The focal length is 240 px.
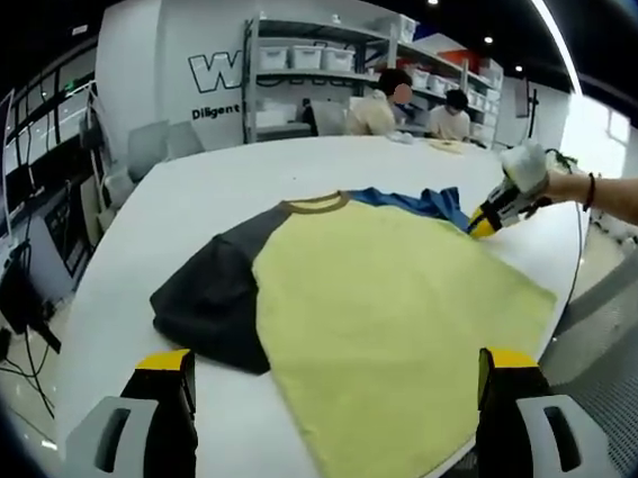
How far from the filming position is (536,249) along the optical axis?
32.8 centimetres

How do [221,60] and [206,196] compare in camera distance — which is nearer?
[206,196]

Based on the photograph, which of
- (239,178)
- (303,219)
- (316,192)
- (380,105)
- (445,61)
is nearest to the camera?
(303,219)

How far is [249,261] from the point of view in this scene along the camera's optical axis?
0.979 feet

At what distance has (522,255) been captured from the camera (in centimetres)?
31.1

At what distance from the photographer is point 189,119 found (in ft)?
6.728

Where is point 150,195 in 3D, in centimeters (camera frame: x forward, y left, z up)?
(54.1, 47.6, 12.6)

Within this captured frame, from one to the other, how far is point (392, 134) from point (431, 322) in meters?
1.202

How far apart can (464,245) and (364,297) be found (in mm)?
209

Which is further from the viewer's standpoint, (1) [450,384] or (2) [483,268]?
(2) [483,268]

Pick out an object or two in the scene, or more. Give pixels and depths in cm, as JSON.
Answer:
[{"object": "white table", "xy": [221, 180], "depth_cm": 58.9}, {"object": "dark sleeve", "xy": [209, 304], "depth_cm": 22.5}]

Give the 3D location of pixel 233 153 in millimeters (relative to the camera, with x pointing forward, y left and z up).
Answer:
(870, 345, 340)

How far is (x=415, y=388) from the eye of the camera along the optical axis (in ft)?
0.518

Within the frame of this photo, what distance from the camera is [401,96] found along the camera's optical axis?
1.312 m

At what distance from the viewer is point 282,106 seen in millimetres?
2146

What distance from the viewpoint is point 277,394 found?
0.531 ft

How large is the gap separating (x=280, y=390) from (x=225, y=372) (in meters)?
0.053

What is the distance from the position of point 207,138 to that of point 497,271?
8.939ft
